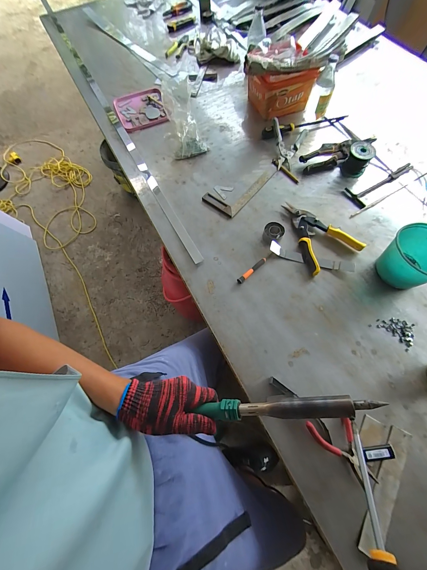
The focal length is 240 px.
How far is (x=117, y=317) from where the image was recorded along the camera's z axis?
4.522ft

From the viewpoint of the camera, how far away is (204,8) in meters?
1.158

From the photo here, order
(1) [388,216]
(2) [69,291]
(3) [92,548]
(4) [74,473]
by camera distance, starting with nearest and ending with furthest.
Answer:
1. (3) [92,548]
2. (4) [74,473]
3. (1) [388,216]
4. (2) [69,291]

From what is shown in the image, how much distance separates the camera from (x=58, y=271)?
1.496 m

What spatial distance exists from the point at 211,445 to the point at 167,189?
691 mm

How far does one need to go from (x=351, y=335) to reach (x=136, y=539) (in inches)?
20.66

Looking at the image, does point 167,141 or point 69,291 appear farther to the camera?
point 69,291

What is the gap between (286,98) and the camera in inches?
31.57

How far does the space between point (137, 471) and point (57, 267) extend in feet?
4.987

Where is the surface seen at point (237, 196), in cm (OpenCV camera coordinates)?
(7.3, -26.7, 72.3)

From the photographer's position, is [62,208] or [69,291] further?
[62,208]

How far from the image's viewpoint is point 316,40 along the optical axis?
3.571ft

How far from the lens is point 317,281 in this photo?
0.607 m

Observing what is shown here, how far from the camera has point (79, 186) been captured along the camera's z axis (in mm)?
1752

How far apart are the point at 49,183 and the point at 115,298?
108.4 cm

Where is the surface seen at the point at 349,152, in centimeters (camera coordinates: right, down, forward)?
(40.9, -39.7, 72.0)

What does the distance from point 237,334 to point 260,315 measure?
7.4 cm

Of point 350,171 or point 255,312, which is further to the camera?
point 350,171

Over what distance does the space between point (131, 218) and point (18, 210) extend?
2.570ft

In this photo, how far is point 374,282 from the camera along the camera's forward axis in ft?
1.994

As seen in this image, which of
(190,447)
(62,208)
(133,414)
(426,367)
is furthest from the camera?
(62,208)

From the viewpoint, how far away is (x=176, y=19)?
43.83 inches

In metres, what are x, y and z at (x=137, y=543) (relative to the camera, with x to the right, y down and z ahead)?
(-0.093, 0.316, 0.293)
